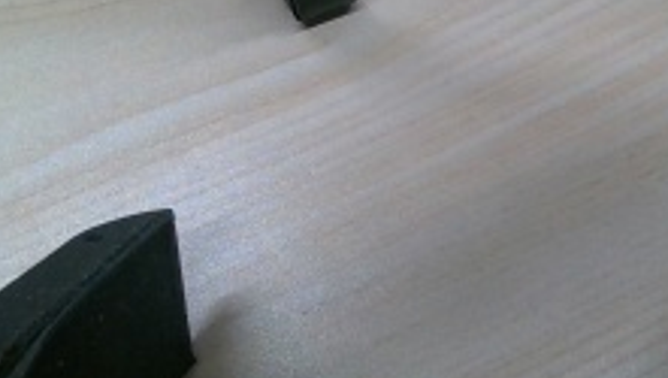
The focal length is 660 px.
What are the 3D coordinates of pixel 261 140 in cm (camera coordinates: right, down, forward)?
(-1.2, -0.9, 12.1)

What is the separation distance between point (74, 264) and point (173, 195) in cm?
4.1

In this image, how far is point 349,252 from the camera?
108 millimetres

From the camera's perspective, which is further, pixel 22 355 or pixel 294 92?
pixel 294 92

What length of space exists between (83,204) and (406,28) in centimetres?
6.7

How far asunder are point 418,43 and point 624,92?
0.130 feet

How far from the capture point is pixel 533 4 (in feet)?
0.416

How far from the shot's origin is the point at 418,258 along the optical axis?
10.6cm

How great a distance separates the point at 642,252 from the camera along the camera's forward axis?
0.101 meters

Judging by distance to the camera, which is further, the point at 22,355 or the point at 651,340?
the point at 651,340

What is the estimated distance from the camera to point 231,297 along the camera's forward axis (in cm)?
10.8

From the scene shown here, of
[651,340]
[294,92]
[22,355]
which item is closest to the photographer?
[22,355]

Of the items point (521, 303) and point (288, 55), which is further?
point (288, 55)

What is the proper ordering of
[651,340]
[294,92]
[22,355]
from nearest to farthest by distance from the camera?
[22,355]
[651,340]
[294,92]

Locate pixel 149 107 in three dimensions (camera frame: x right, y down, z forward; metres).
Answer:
(-0.033, -0.015, 0.127)

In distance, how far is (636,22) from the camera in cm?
12.2

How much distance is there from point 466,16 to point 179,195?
64mm

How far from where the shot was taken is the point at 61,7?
0.142m

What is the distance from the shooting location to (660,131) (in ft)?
0.362

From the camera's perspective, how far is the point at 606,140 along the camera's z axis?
0.111 m

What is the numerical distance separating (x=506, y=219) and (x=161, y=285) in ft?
0.179

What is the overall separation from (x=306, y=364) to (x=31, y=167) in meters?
0.062

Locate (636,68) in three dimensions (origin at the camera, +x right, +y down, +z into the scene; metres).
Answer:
(0.057, -0.023, 0.117)
